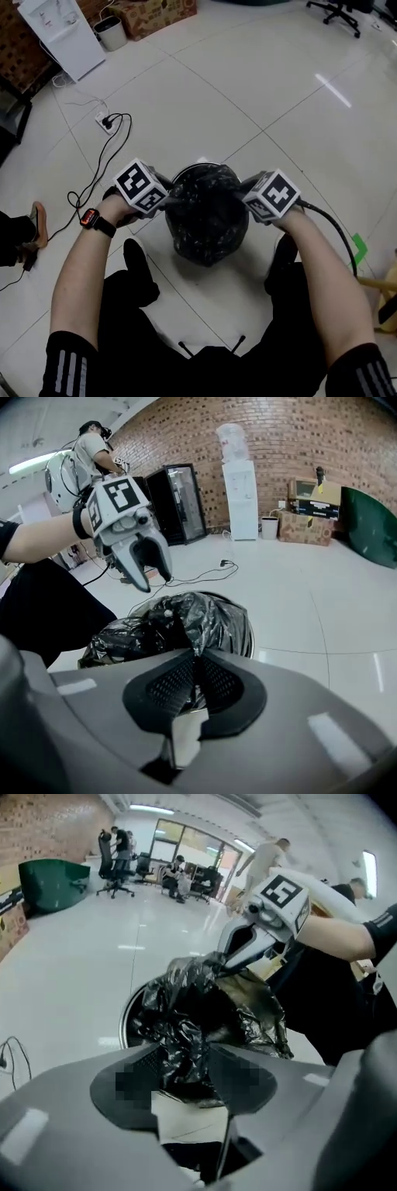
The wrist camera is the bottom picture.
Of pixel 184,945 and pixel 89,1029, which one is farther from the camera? pixel 184,945
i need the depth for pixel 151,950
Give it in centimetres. approx. 76.5 cm
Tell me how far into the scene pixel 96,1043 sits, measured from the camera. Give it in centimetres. approx. 32.1 cm
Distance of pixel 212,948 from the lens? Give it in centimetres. approx. 113.0 cm
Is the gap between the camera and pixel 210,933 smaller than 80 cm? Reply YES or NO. NO
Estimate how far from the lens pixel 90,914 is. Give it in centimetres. approx. 78.9 cm
